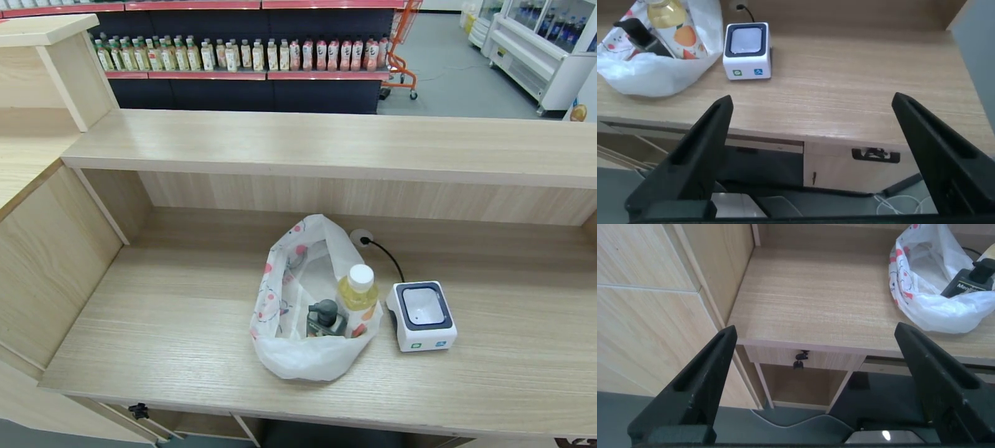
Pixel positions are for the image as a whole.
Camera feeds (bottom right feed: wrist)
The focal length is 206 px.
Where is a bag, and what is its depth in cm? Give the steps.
Pixel: (933, 280)
Edges: (899, 235), (971, 330)
Size in pixels = sqrt((971 - 899)^2 + (330 - 235)^2) = 119 px
Real size ≈ 27.6 cm
Depth = focal length * real size / size in pixels = 206 * 27.6 / 119 = 47.8 cm
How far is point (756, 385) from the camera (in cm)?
79.0
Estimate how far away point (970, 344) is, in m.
0.429
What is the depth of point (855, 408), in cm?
103.0
